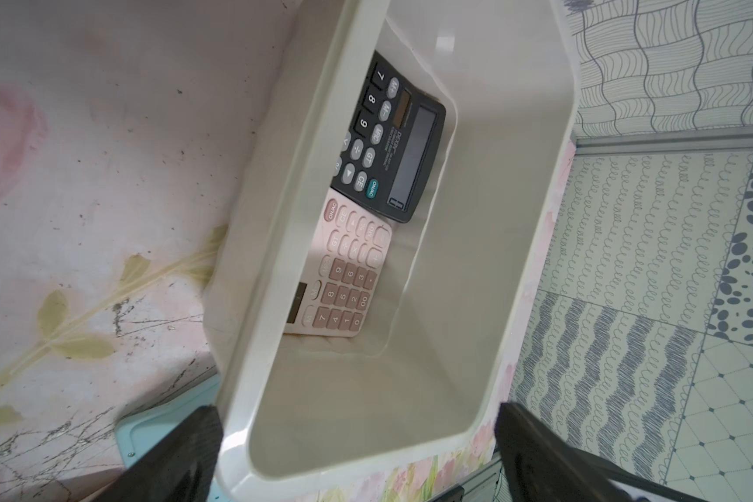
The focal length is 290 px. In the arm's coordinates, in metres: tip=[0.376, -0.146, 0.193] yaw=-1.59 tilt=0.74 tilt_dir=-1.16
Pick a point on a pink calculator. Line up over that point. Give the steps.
Pink calculator: at (351, 241)
Where the gripper would land: (215, 294)
Gap right in the image ≈ 0.112 m
Gap up in the image ≈ 0.030 m
Image right, in the arm's axes = (cos(yaw), sin(yaw)) = (cos(-1.59), sin(-1.59)) = (-0.019, -1.000)
Image up, in the arm's axes = (-sin(yaw), cos(yaw)) = (1.000, -0.019)
Move = gap right × image right + gap up × image up = 0.112 × (-0.019, -1.000) + 0.030 × (1.000, -0.019) = (0.028, -0.113) m
Target = tip + move = (0.376, -0.146) + (0.028, -0.113) = (0.404, -0.259) m
Distance to move = √(0.028² + (-0.113)²) = 0.116 m
Lined up already (within 0.02 m)? 0.116 ≥ 0.02, so no
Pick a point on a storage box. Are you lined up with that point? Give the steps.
Storage box: at (421, 369)
Where the gripper would land: (215, 294)
Gap right in the image ≈ 0.153 m
Gap up in the image ≈ -0.083 m
Image right, in the arm's axes = (cos(yaw), sin(yaw)) = (cos(-1.59), sin(-1.59)) = (-0.019, -1.000)
Image up, in the arm's axes = (-sin(yaw), cos(yaw)) = (1.000, -0.019)
Move = gap right × image right + gap up × image up = 0.153 × (-0.019, -1.000) + (-0.083) × (1.000, -0.019) = (-0.086, -0.151) m
Target = tip + move = (0.376, -0.146) + (-0.086, -0.151) = (0.290, -0.297) m
Distance to move = √((-0.086)² + (-0.151)²) = 0.174 m
Lined up (within 0.02 m)? 0.174 ≥ 0.02, so no
